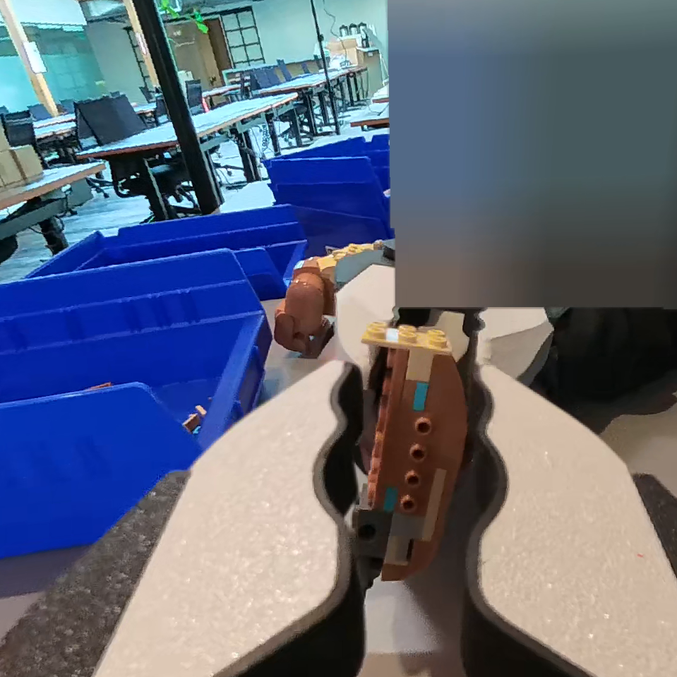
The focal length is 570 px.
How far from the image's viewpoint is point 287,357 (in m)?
0.518

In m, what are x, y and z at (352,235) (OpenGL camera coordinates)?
(0.028, 0.140, -0.849)

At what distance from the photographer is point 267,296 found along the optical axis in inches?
26.68

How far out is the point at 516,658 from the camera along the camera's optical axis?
6.0cm

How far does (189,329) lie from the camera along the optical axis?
48.5 centimetres

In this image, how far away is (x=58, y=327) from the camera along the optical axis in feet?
1.616

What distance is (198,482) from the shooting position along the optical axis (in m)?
0.091

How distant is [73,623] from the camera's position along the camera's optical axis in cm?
6.9

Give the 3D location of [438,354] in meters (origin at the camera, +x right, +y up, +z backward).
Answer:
(0.027, -0.005, -0.146)

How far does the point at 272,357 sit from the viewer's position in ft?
1.717

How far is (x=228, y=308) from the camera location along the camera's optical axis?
478 mm
